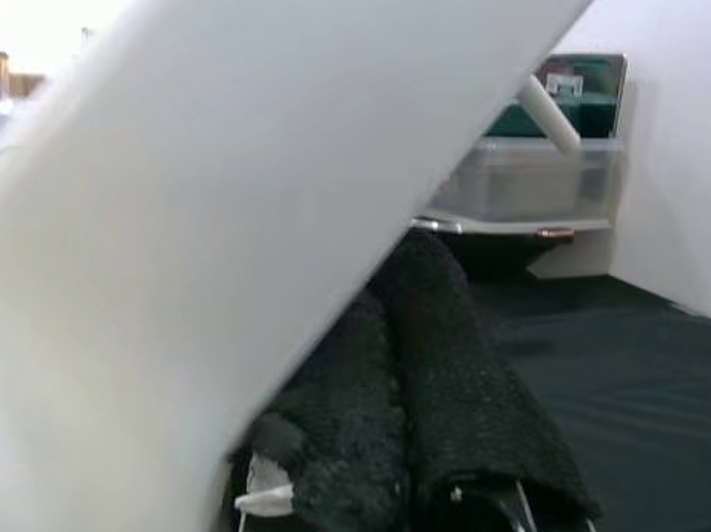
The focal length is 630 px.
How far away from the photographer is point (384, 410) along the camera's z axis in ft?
0.202

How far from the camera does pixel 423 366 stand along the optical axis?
6.4 cm

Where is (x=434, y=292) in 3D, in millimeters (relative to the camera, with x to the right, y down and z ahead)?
(9, 3, 73)

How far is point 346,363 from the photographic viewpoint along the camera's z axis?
0.212 ft

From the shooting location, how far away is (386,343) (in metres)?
0.068

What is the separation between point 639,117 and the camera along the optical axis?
99.3cm

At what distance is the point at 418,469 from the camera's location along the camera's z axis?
5.9 cm

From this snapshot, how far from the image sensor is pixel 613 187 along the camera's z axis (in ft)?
3.251

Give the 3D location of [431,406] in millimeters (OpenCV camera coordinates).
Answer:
(7, 13, 61)

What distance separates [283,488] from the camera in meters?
0.058

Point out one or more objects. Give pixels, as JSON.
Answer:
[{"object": "white leg", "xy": [218, 207]}]
